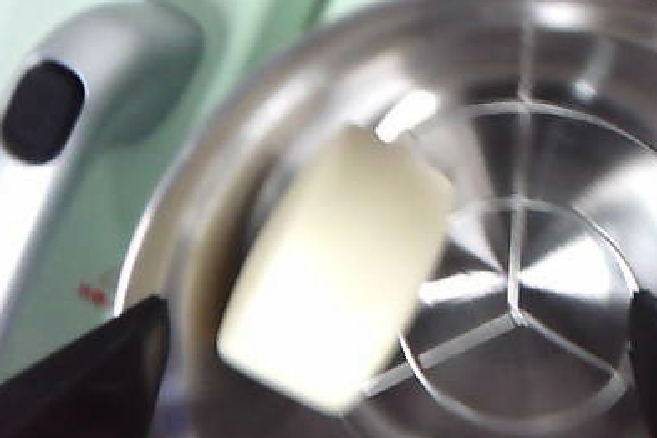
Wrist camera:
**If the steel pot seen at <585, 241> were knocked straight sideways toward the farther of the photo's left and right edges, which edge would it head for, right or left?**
Left

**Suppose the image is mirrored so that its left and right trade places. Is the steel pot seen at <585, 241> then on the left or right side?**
Left

